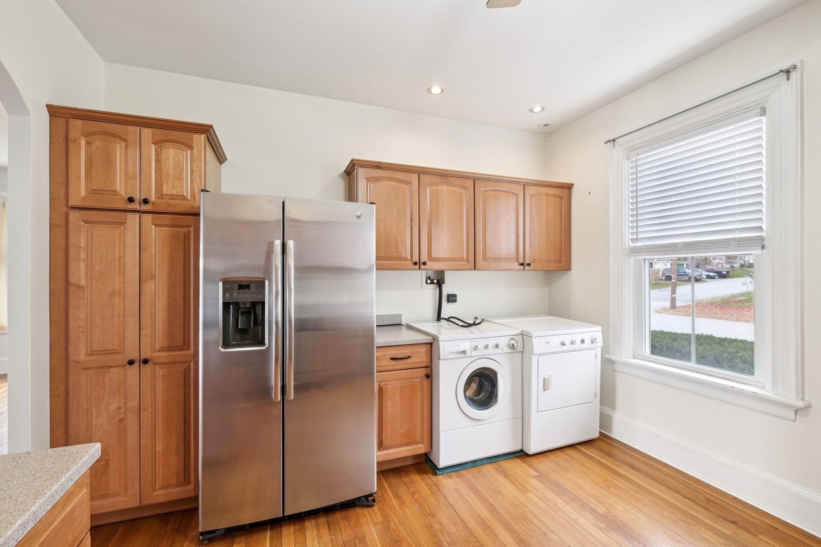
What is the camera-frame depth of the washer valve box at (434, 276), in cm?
312.5
